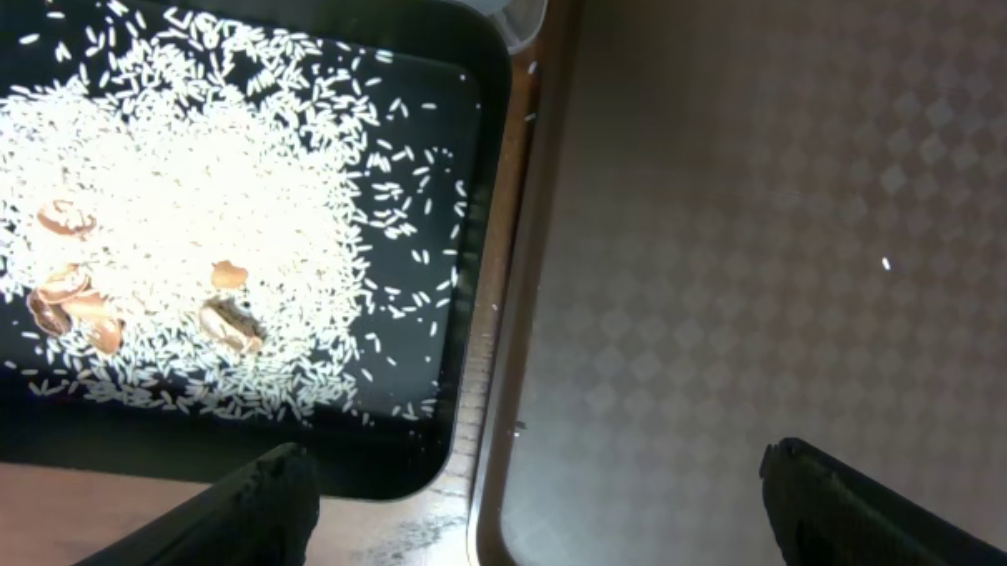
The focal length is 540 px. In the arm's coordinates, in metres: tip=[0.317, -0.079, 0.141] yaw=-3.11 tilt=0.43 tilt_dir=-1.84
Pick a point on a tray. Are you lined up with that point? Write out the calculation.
Tray: pixel (378, 451)
Where the gripper would land: (489, 339)
Gap right in the picture ~ -0.049 m
Gap up in the picture ~ -0.048 m
Picture right, in the arm's axes = (cos(yaw), sin(yaw)) = (cos(-3.11), sin(-3.11)) = (-1.000, -0.032)
Picture up, in the arm's axes = (-sin(yaw), cos(yaw)) = (0.032, -1.000)
Move = gap right * picture right + gap up * picture up = -0.049 * (-1.000, -0.032) + (-0.048) * (0.032, -1.000) = (0.047, 0.050) m
Goal = tip + move = (0.317, -0.079) + (0.047, 0.050) = (0.364, -0.029) m
Length of the move = sqrt(0.047**2 + 0.050**2) = 0.069 m
Lined up (within 0.02 m)? 0.069 >= 0.02, so no
